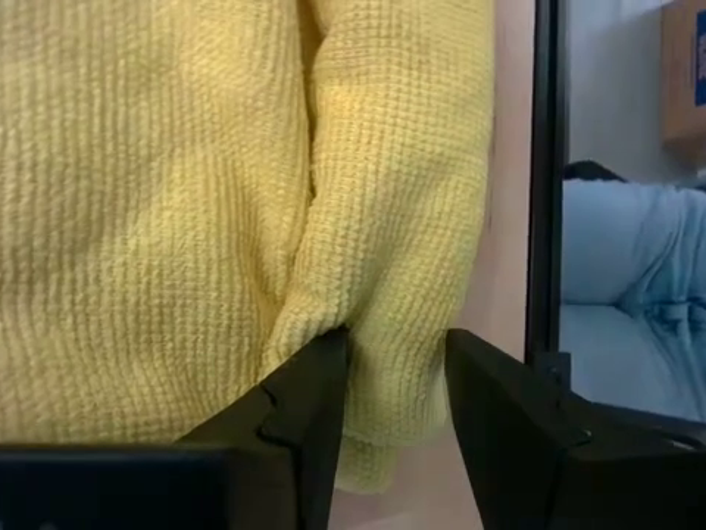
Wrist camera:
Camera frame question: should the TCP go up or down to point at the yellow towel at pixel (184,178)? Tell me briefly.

Shift up.

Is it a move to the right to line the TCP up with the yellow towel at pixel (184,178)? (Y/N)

N

